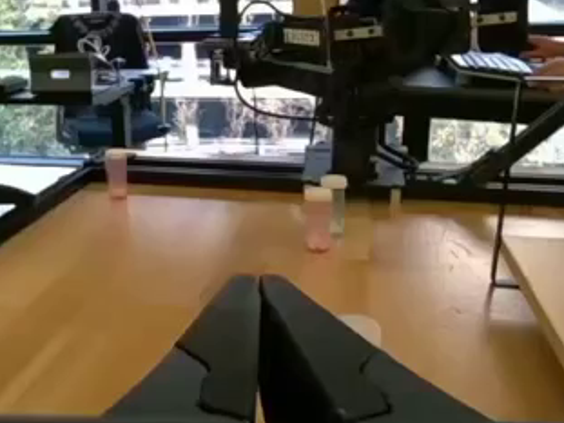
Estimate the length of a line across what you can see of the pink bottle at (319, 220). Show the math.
True size ≈ 6.6 cm
Endpoints: (319, 187), (319, 251)
Size in the image = 251 - 187 = 64 px
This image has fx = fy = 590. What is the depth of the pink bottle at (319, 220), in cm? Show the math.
Depth = focal length × true size / size in the image = 590 × 6.6 / 64 = 60.8 cm
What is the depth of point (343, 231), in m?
0.639
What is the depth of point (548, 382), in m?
0.384
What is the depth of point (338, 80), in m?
0.693
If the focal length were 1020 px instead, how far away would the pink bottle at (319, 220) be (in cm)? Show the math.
Depth = focal length × true size / size in the image = 1020 × 6.6 / 64 = 105.2 cm
